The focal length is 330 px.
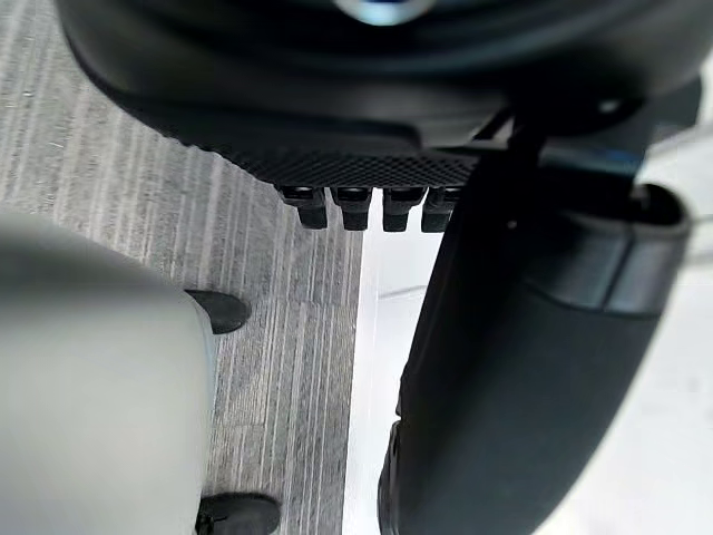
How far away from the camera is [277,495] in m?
0.551

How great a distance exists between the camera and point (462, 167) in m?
0.063

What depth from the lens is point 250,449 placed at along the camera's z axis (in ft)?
1.786

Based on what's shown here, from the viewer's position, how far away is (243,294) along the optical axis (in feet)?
1.857

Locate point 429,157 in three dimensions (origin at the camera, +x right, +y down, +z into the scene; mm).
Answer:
(10, -22, 60)

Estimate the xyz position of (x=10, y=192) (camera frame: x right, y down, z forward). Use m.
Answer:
(-0.517, -0.126, 0.462)

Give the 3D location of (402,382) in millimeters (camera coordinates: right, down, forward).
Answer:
(6, 20, 66)

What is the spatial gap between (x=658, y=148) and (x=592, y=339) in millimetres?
268

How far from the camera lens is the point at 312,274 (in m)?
0.618

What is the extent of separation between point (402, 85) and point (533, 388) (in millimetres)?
46

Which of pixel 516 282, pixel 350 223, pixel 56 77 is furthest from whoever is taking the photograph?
pixel 56 77

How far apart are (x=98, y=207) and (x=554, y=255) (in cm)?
64.0

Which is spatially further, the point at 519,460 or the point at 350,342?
the point at 350,342

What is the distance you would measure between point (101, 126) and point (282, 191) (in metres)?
0.606

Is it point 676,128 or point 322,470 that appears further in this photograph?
point 322,470

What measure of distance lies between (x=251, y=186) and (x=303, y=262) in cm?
16.1

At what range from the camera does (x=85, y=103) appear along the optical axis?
1.679 ft

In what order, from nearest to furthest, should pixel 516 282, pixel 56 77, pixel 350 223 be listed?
pixel 516 282 < pixel 350 223 < pixel 56 77

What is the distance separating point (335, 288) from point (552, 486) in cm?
58.6

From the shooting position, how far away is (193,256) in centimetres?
53.9

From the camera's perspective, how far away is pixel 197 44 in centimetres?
4.2

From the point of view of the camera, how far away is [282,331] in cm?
58.4

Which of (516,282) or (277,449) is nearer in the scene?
(516,282)
